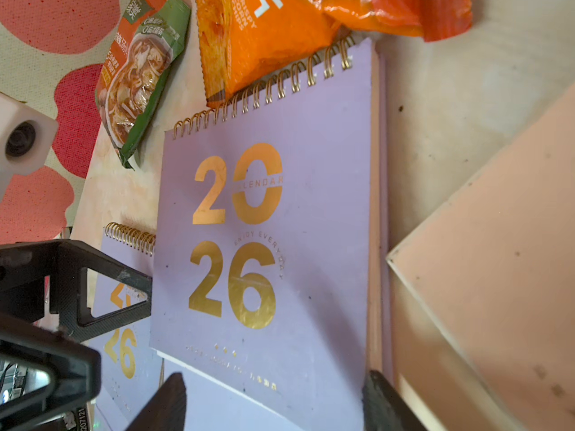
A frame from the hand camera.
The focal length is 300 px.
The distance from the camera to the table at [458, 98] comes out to 10.3 cm.
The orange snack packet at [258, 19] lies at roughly 13.0 cm from the camera.
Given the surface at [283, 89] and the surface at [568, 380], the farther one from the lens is the surface at [283, 89].
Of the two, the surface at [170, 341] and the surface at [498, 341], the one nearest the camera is the surface at [498, 341].
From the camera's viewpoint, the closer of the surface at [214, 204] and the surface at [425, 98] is the surface at [425, 98].
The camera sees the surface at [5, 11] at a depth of 32.2 cm.
